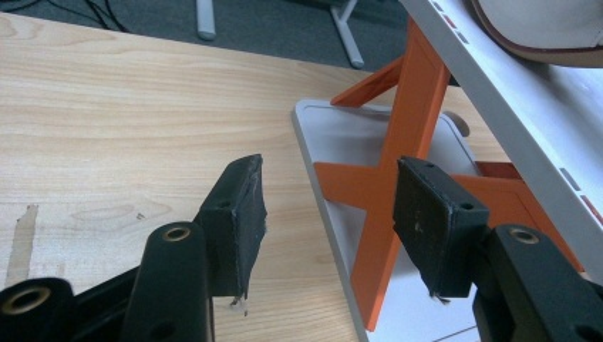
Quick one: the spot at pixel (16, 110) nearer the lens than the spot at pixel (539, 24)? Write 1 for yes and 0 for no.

0

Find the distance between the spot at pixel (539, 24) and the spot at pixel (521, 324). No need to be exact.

approx. 169 mm

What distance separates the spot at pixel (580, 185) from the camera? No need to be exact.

approx. 118 mm

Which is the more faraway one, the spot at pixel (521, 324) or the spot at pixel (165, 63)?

the spot at pixel (165, 63)

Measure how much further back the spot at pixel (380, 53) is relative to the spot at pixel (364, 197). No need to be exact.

approx. 1528 mm

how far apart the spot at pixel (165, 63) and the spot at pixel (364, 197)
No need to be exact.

approx. 237 mm

